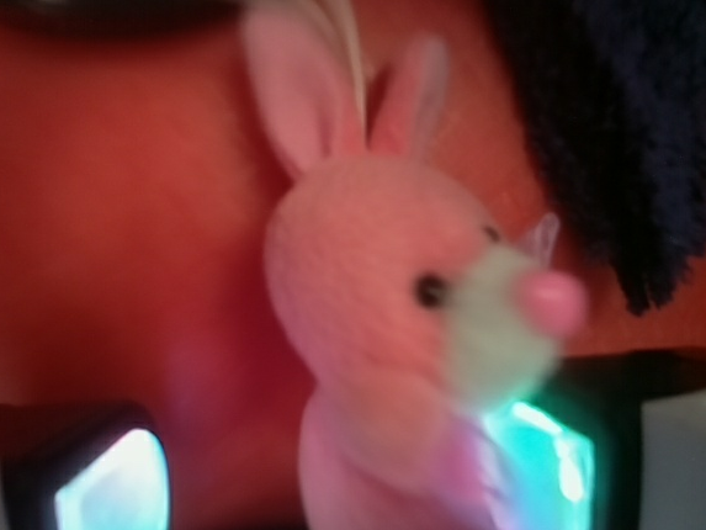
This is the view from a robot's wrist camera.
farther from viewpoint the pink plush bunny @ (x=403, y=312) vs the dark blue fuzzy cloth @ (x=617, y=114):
the dark blue fuzzy cloth
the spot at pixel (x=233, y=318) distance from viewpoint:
7.1 centimetres
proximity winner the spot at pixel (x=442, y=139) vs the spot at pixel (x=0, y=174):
the spot at pixel (x=0, y=174)
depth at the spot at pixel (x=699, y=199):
8.4 centimetres
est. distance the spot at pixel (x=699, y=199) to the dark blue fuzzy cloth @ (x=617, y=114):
2.7 centimetres
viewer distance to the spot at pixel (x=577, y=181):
8.6 centimetres
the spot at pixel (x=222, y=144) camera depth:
6.9 centimetres
